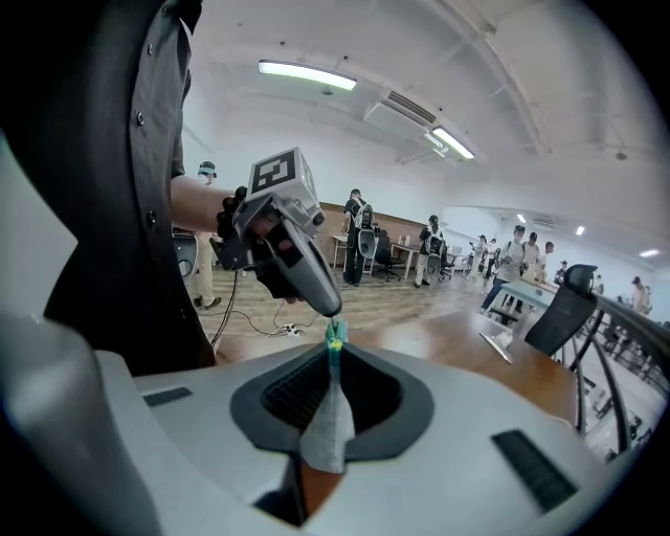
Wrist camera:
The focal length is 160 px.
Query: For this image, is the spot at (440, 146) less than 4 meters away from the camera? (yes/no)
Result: yes
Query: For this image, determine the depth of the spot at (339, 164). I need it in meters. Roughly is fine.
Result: 2.90 meters
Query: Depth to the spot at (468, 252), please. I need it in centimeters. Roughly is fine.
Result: 409 centimeters
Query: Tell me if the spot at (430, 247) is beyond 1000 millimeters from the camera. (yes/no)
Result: yes
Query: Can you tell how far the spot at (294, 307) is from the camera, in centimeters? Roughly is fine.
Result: 184 centimeters
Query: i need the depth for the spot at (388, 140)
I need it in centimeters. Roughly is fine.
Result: 289 centimeters
